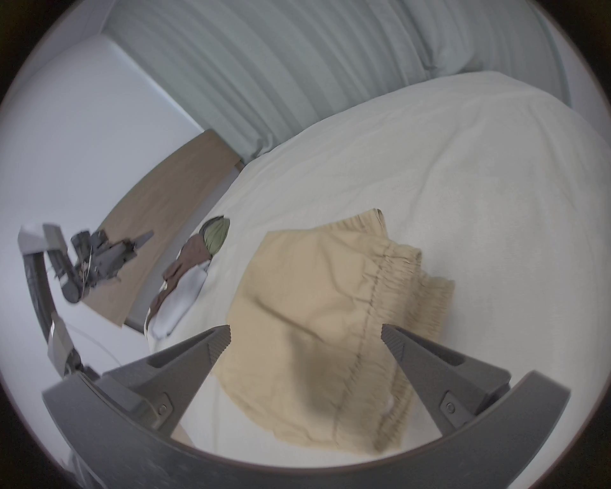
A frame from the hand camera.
point (331,156) distance from lens (inches)	17
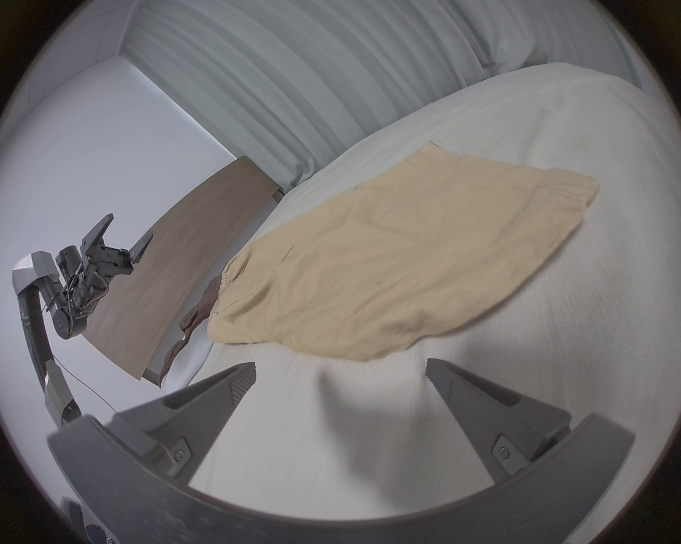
point (327,147) distance from lens (inches)	41
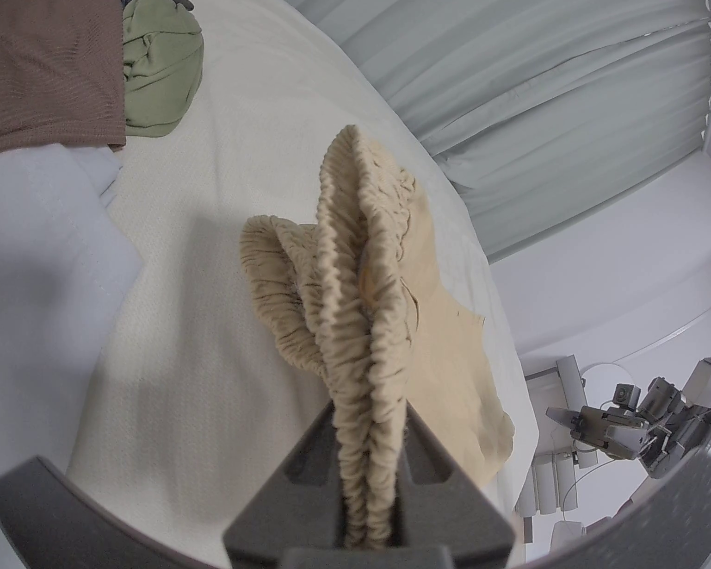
point (552,225) distance from lens (inches)	63
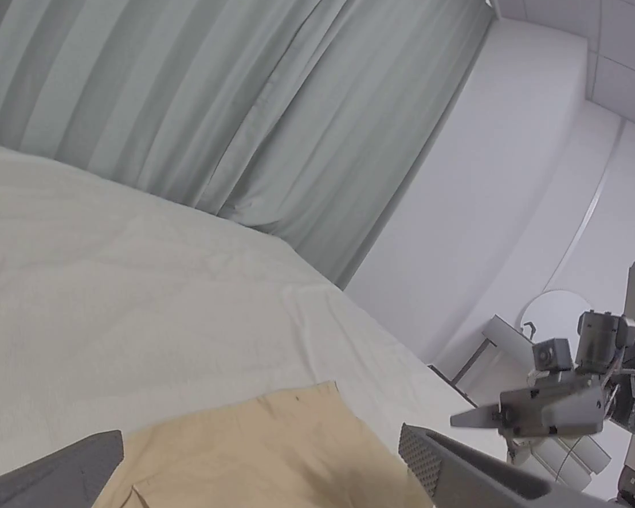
point (260,219) distance from lens (inches)	60
